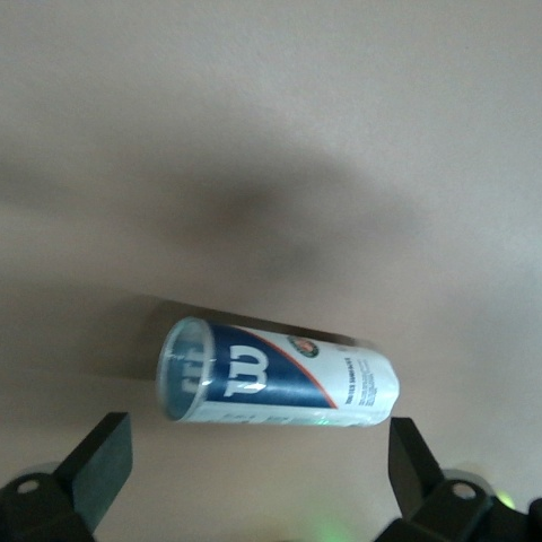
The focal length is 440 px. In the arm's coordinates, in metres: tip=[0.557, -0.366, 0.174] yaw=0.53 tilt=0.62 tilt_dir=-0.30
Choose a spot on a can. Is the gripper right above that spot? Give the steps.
Can: at (220, 373)
Going straight down, the gripper lands at: (160, 247)
Error right in the image ≈ 0.012 m
Error up in the image ≈ -0.056 m
Image right, in the arm's axes = (cos(yaw), sin(yaw)) = (cos(0.53), sin(0.53)) = (0.863, 0.506)
Image up, in the arm's axes = (-sin(yaw), cos(yaw)) = (-0.506, 0.863)
Move = error right × image right + error up × image up = 0.012 × (0.863, 0.506) + (-0.056) × (-0.506, 0.863) = (0.039, -0.042) m
Goal = tip + move = (0.557, -0.366) + (0.039, -0.042) = (0.596, -0.408) m
Length of the move = √(0.039² + (-0.042)²) = 0.057 m
Lined up (within 0.02 m)? 0.057 ≥ 0.02, so no
